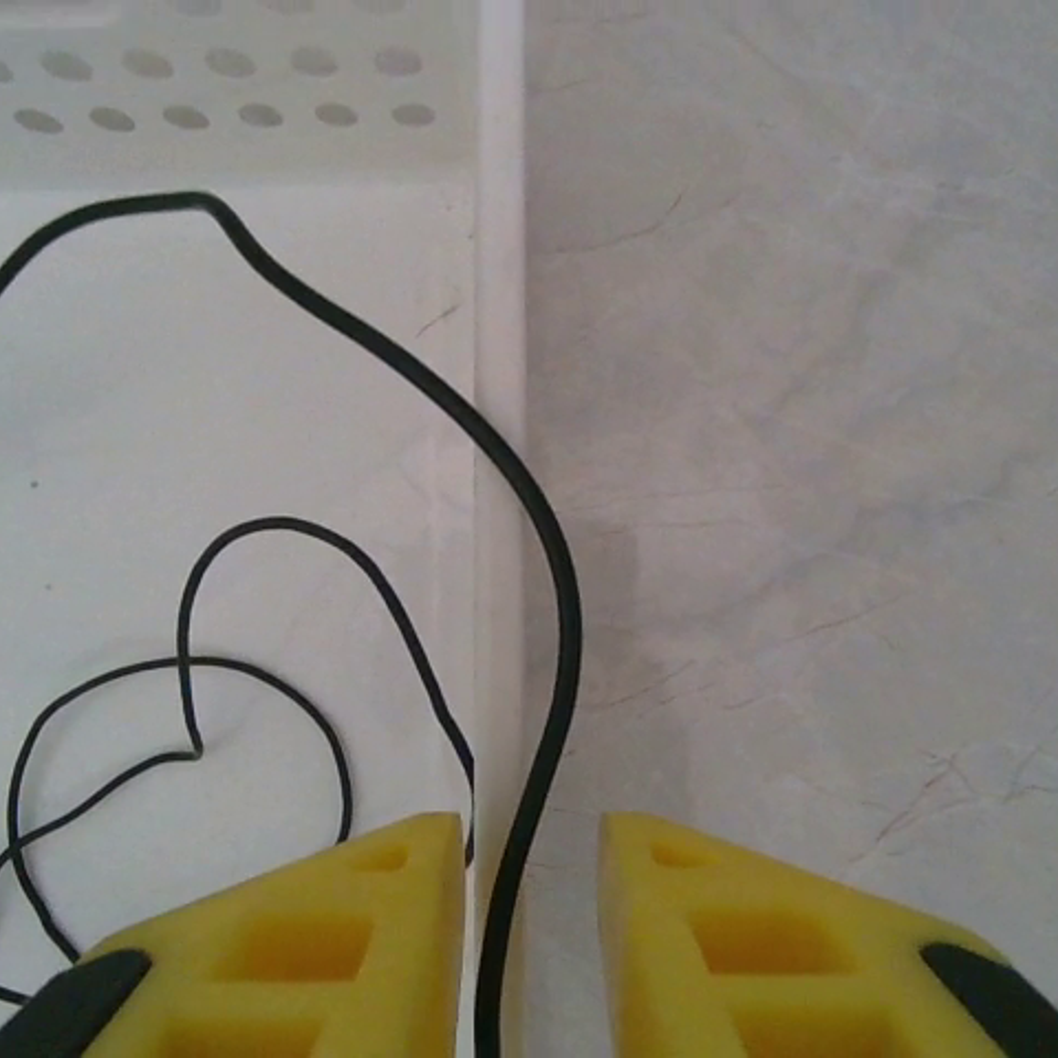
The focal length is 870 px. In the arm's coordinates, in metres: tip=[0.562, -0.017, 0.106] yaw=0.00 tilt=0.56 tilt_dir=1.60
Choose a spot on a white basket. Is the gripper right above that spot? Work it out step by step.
White basket: at (155, 80)
Going straight down, the gripper lands at: (530, 858)
Gap right in the picture ≈ -0.065 m
Gap up in the picture ≈ 0.121 m
Picture right, in the arm's axes = (cos(yaw), sin(yaw)) = (cos(0.00), sin(0.00)) = (1.000, 0.000)
Picture up, in the arm's axes = (-sin(yaw), cos(yaw)) = (0.000, 1.000)
Move = gap right × picture right + gap up × picture up = -0.065 × (1.000, 0.000) + 0.121 × (0.000, 1.000) = (-0.065, 0.121) m
Target = tip + move = (0.562, -0.017) + (-0.065, 0.121) = (0.497, 0.104) m
Length of the move = √((-0.065)² + 0.121²) = 0.137 m
Lined up (within 0.02 m)? 0.137 ≥ 0.02, so no
